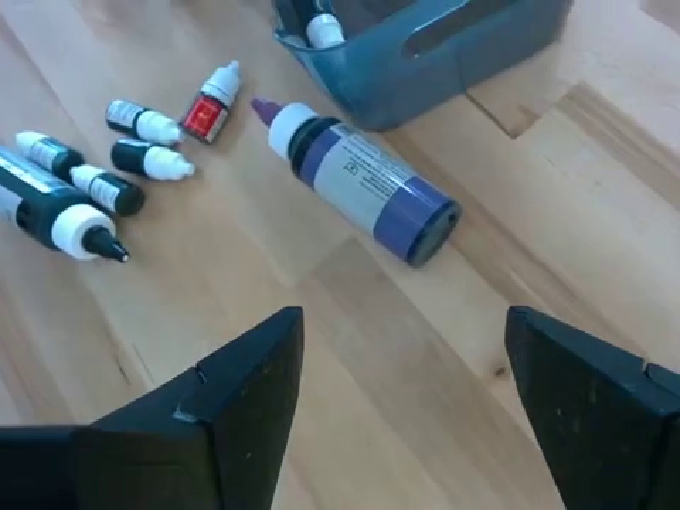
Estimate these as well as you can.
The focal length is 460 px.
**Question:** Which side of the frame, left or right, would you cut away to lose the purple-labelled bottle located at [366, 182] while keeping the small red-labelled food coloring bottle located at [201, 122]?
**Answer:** right

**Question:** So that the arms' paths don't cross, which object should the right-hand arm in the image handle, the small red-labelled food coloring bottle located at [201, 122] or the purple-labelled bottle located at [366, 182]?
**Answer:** the purple-labelled bottle

